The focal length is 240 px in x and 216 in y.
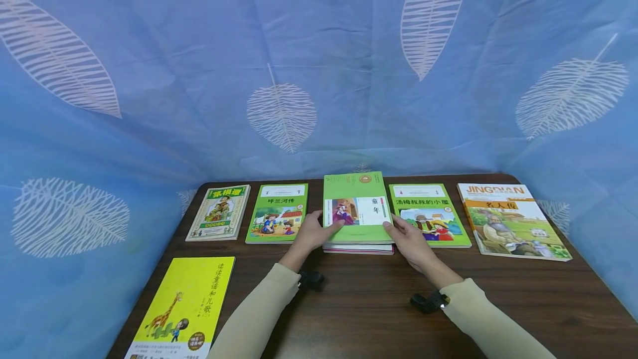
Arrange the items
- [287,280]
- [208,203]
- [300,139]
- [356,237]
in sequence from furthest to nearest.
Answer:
1. [208,203]
2. [300,139]
3. [356,237]
4. [287,280]

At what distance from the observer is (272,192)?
73.8cm

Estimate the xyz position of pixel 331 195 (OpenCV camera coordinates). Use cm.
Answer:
(5.4, 4.8, 64.8)

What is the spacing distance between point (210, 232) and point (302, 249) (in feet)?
1.00

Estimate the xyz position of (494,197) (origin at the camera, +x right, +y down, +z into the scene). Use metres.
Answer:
(0.493, 0.053, 0.642)

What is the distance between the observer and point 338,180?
0.69 m

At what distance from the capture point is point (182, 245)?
24.96 inches

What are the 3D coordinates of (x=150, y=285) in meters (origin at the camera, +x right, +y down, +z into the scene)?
(-0.385, 0.278, 0.565)

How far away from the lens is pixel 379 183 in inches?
25.85

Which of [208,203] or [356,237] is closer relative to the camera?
[356,237]

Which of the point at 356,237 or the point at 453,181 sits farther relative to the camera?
the point at 453,181

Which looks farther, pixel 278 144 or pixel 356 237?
pixel 278 144

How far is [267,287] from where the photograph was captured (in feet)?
1.40

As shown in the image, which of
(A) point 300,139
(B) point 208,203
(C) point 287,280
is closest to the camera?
(C) point 287,280

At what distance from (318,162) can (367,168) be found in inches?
5.93

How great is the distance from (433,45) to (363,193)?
383mm

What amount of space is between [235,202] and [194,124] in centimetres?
28.3

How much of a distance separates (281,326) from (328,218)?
0.885 feet

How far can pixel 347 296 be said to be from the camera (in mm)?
513

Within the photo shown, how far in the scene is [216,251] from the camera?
24.28 inches

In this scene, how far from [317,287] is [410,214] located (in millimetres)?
316

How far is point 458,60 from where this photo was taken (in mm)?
456

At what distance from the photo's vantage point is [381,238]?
1.799 ft
